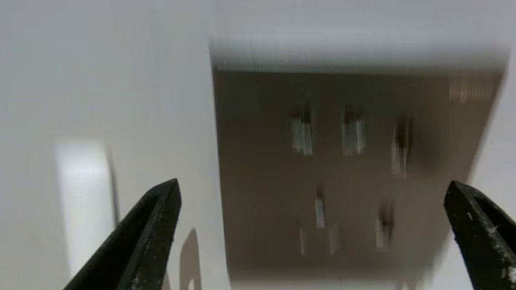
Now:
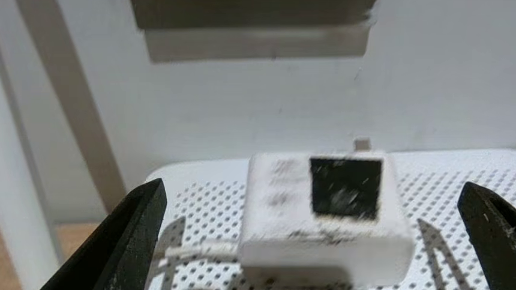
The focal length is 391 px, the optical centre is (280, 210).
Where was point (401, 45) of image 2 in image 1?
[467, 278]
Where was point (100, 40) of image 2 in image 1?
[202, 268]
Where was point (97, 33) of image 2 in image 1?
[201, 264]
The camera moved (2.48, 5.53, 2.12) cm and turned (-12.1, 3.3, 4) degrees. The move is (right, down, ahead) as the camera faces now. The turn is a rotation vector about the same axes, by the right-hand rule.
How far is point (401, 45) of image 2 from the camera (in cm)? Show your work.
In image 1: (467, 278)
Lens distortion: small
Without the rotation = (467, 278) rotated by (12.1, -3.3, -4) degrees = (439, 182)
Parallax in y = 182 − 45 = 137 px
Pixels from centre = 182 − 210 = -28 px
Depth = (focal length × move down − pixels from centre × move ahead) ÷ parallax = (391 × 5.53 − (-28) × 2.12) ÷ 137 = (2162.23 − (-59.36)) ÷ 137 = 2221.59 ÷ 137 = 16.2 cm
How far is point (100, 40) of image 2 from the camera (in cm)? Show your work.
In image 1: (202, 268)
Lens distortion: small
Without the rotation = (202, 268) rotated by (12.1, -3.3, -4) degrees = (181, 191)
Parallax in y = 191 − 40 = 151 px
Pixels from centre = 191 − 210 = -19 px
Depth = (focal length × move down − pixels from centre × move ahead) ÷ parallax = (391 × 5.53 − (-19) × 2.12) ÷ 151 = (2162.23 − (-40.28)) ÷ 151 = 2202.51 ÷ 151 = 14.6 cm
